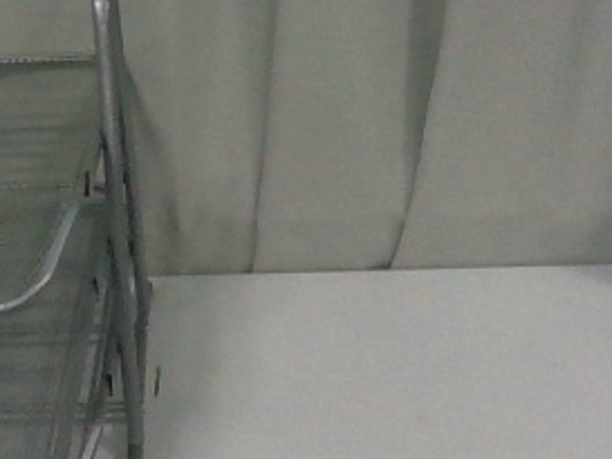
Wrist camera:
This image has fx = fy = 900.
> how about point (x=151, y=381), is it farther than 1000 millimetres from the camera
no
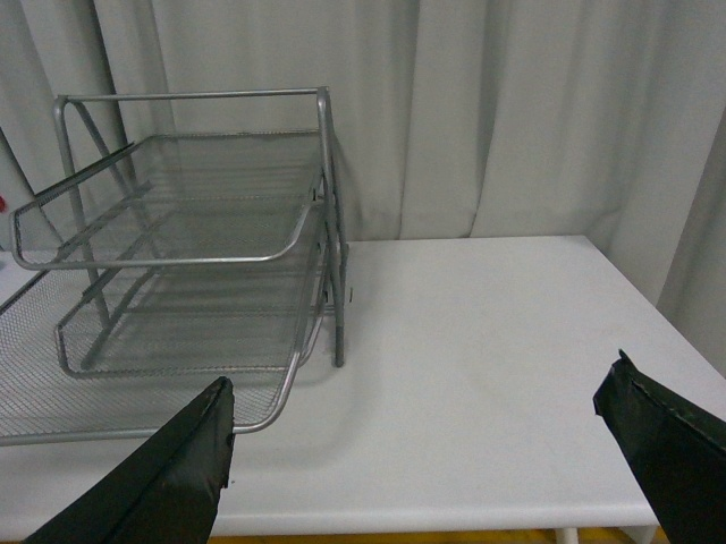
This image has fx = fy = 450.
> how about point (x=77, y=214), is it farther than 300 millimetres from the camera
yes
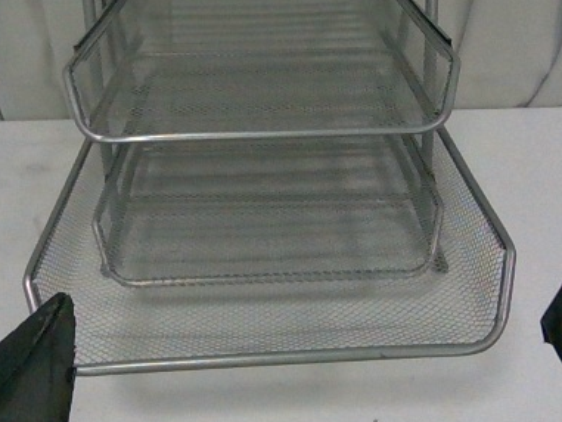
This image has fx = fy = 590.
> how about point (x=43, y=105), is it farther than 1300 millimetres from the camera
no
